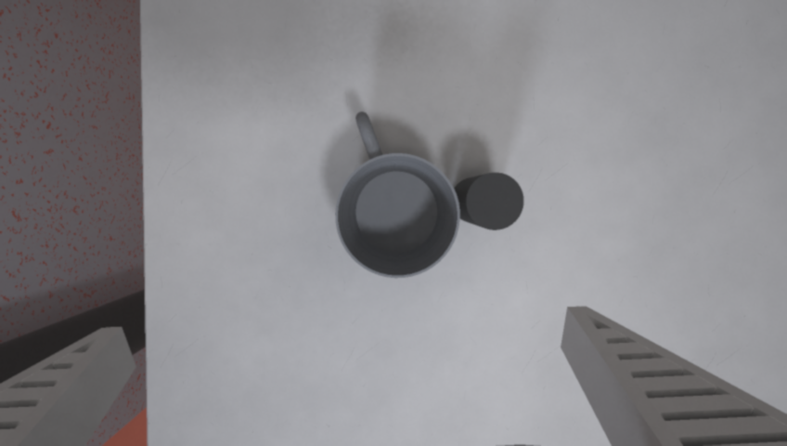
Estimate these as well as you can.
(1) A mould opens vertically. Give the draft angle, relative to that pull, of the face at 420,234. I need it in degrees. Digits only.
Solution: 89
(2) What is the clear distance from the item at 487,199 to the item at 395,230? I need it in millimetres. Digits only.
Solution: 4
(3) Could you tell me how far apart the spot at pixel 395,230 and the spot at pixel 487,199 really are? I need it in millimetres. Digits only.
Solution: 102
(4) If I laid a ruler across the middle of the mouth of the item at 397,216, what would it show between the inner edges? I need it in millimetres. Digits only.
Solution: 82
